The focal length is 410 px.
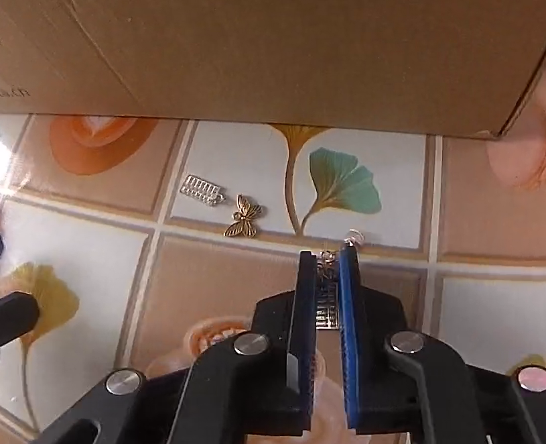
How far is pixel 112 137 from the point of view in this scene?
0.167 metres

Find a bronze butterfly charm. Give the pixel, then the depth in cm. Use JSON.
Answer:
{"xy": [246, 218], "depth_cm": 14.2}

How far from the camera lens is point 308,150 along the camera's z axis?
0.479 feet

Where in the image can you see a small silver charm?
(327, 302)

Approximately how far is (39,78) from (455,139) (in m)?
0.168

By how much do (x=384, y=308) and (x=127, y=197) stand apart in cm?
10.8

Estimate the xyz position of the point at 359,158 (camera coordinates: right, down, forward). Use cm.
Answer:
(3.0, -2.2, 14.1)

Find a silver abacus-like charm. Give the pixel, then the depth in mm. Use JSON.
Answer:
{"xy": [201, 189], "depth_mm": 150}

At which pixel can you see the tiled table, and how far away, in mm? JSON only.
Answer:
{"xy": [530, 312], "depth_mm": 110}

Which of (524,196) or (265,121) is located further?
(265,121)

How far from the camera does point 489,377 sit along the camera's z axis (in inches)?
2.80

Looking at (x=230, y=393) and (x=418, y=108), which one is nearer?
(x=230, y=393)

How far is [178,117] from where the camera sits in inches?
6.29

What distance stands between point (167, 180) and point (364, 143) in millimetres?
76

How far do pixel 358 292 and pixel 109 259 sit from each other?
3.85 inches

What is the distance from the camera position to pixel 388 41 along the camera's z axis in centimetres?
9.6

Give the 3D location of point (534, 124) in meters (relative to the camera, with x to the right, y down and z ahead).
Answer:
(0.097, -0.034, 0.128)

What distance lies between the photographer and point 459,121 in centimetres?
12.4

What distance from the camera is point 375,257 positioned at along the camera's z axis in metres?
0.129

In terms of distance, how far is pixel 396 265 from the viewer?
0.127 metres

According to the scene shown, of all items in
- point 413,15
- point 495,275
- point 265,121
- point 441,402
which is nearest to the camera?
point 441,402
